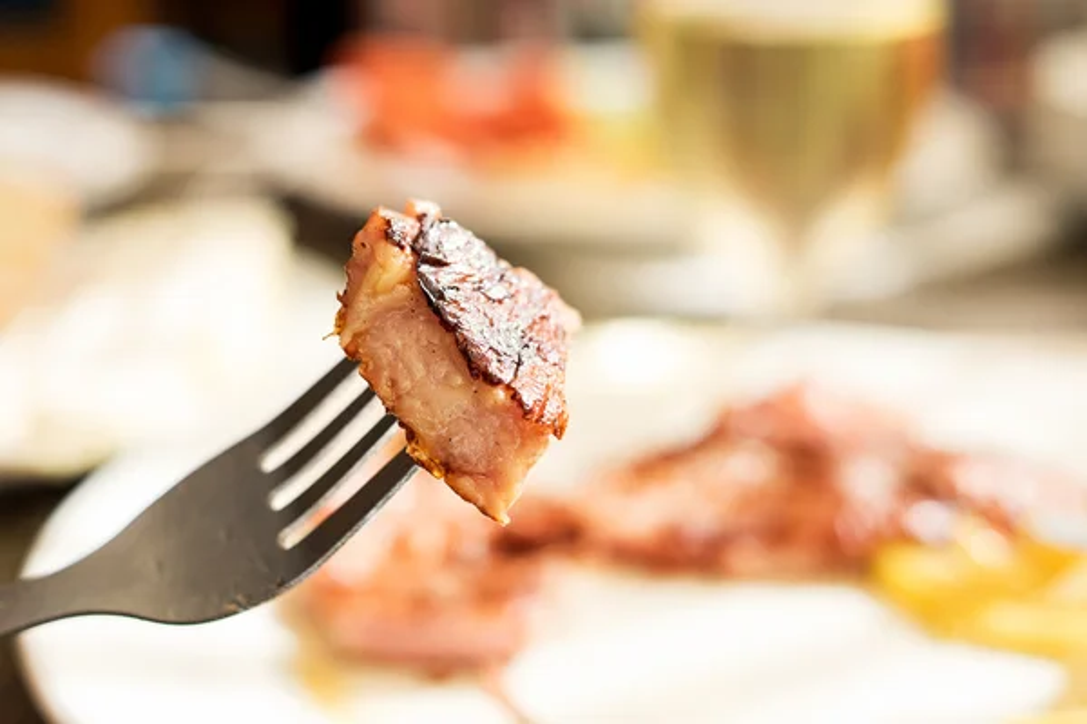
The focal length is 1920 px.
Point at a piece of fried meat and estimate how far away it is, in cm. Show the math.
Position in the image: (457, 350)
Edges: (384, 209), (519, 495)
Apparent size = sqrt((519 - 384)^2 + (495 - 209)^2) = 316 px
Real size: about 4.0 cm
Distance from the camera = focal length * real size / apparent size = 1920 * 4.0 / 316 = 24.3 cm
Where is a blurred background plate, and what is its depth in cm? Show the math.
Position in the image: (584, 181)
Edges: (258, 160), (1002, 171)
Apparent size = sqrt((1002 - 258)^2 + (171 - 160)^2) = 744 px
Real size: about 22.5 cm
Distance from the camera = focal length * real size / apparent size = 1920 * 22.5 / 744 = 58.1 cm
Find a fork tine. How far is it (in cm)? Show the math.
Position in the image: (357, 509)
Edges: (307, 556), (412, 460)
Apparent size = sqrt((412 - 307)^2 + (556 - 460)^2) = 142 px
Real size: about 1.9 cm
Distance from the camera = focal length * real size / apparent size = 1920 * 1.9 / 142 = 25.7 cm
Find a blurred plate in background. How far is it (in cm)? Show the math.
Position in the image: (644, 210)
Edges: (223, 123), (1057, 232)
Apparent size = sqrt((1057 - 223)^2 + (232 - 123)^2) = 841 px
Real size: about 24.5 cm
Distance from the camera = focal length * real size / apparent size = 1920 * 24.5 / 841 = 55.9 cm
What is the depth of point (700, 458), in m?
0.36
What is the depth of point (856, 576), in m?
0.34
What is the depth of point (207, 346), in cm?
40.3
